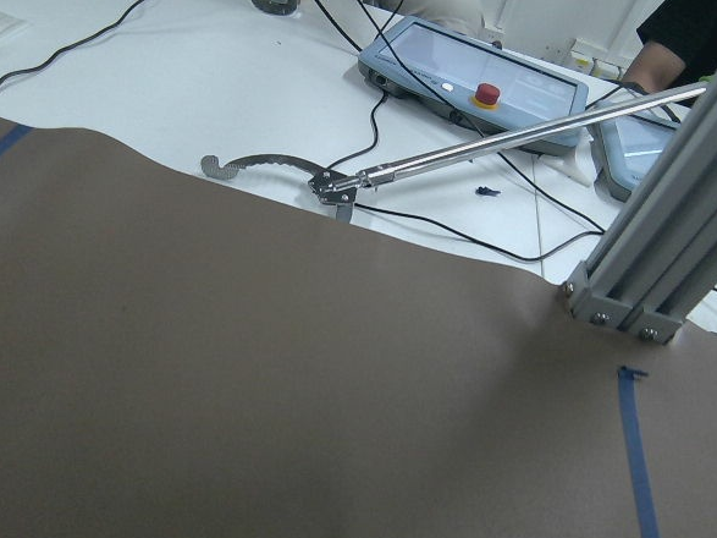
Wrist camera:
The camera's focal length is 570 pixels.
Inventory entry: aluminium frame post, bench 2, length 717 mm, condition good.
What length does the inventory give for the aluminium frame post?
The inventory gives its length as 717 mm.
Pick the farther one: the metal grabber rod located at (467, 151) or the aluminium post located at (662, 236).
the metal grabber rod
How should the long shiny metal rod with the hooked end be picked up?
Grip the shaft, clear of the cables.
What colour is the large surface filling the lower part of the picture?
The large surface is brown.
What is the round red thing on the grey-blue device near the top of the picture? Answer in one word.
Button
